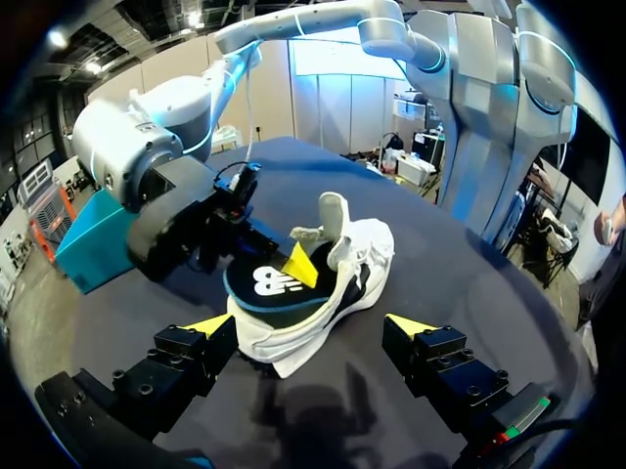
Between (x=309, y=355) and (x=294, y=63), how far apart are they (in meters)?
2.152

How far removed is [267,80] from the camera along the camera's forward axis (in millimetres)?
1609

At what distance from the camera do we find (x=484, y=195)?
0.541m

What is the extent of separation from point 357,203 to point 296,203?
0.145 meters

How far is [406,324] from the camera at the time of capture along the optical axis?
0.090 metres

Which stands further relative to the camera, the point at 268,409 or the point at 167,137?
the point at 268,409

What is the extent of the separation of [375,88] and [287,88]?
1.278 meters

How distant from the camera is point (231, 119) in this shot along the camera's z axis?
5.774 feet

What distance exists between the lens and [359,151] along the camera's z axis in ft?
8.957

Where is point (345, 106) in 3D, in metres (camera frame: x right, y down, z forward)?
(0.428, -1.648, 2.169)

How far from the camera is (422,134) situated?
2064 millimetres

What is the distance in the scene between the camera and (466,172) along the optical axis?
22.23 inches

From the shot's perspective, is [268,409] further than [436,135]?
No

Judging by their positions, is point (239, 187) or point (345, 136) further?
point (345, 136)

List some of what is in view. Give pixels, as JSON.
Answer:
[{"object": "shoe", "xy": [342, 268]}]

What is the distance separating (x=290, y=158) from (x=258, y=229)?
25.02 inches

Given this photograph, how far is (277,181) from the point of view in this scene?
594 millimetres

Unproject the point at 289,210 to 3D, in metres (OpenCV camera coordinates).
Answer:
(-0.051, -0.066, 0.471)
